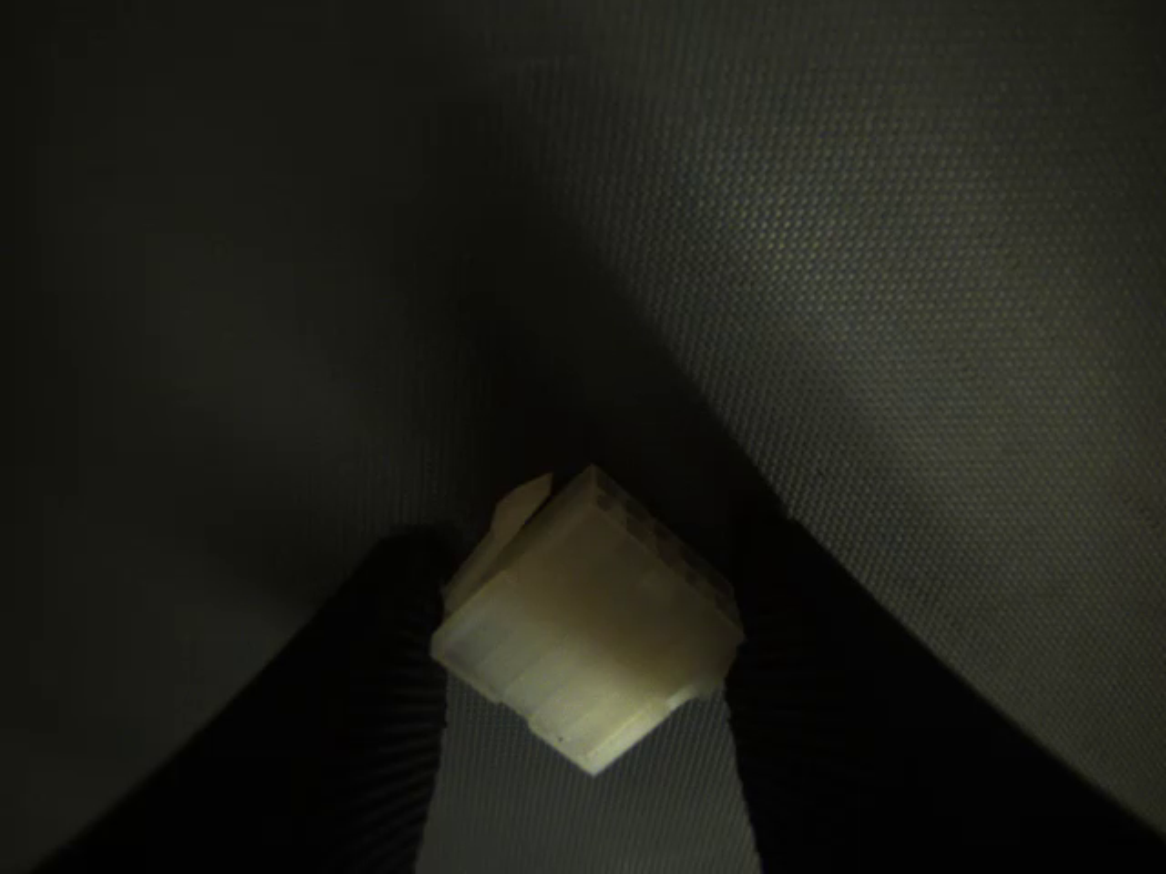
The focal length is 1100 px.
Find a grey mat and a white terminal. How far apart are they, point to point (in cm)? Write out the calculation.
Grey mat: at (820, 274), depth ≈ 11.8 cm
White terminal: at (587, 638), depth ≈ 11.7 cm
Difference across the image ≈ 4.6 cm
Depth difference = 11.8 - 11.7 = 0.1 cm
Total distance = sqrt(difference across the image^2 + depth difference^2) = sqrt(4.6^2 + 0.1^2) = 4.6 cm
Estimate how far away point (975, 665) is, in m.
0.137
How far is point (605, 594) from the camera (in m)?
0.115
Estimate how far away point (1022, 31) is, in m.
0.108
